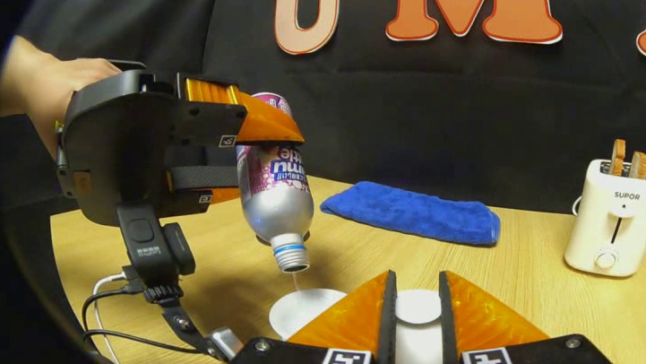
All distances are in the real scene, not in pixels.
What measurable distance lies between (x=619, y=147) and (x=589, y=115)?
0.453ft

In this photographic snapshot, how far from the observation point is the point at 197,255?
1.481 ft

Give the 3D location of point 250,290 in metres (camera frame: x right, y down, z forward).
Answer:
(-0.109, 0.166, 0.360)

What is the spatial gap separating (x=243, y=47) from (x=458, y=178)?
875 millimetres

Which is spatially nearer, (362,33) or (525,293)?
(525,293)

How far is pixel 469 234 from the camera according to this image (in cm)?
42.3

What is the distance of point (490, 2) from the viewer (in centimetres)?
36.7

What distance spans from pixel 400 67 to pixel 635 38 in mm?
496

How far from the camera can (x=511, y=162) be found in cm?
47.2

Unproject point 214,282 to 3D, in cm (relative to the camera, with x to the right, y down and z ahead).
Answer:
(-16.8, 16.5, 37.6)

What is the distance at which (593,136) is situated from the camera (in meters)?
0.331

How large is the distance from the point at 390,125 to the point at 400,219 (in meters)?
0.253

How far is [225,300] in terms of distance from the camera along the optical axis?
33.7cm

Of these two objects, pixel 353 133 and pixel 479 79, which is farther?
pixel 353 133

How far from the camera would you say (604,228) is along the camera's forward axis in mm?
220

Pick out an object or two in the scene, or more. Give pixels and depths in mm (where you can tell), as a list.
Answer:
- water bottle (275, 195)
- worktop (537, 276): 296 mm
- teacup (304, 310)

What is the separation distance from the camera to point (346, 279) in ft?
1.243
